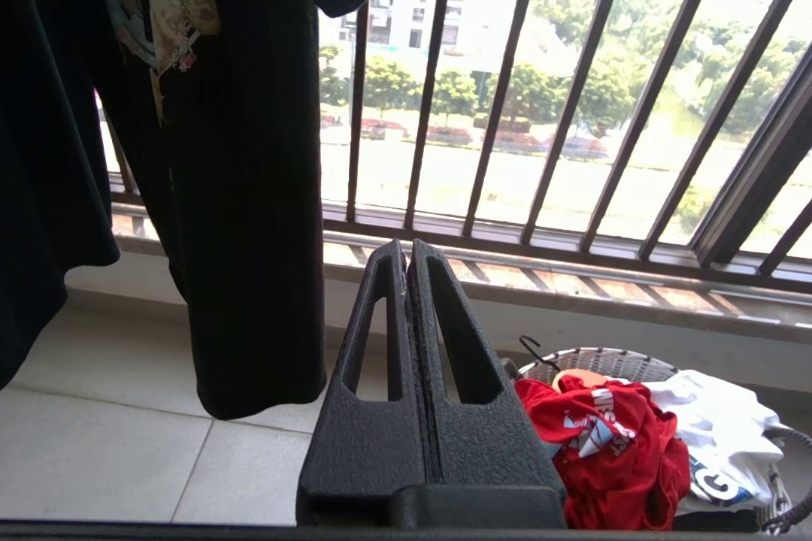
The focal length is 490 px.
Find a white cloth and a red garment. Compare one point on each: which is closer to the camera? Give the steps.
White cloth: pixel (720, 414), depth ≈ 69.8 cm
Red garment: pixel (620, 460), depth ≈ 57.9 cm
Comparison: 57.9 < 69.8
Closer: red garment
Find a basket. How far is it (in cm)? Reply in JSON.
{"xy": [617, 363], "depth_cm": 81.3}
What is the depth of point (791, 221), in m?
0.976
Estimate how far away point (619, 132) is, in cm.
90.1
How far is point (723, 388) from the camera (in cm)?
73.1
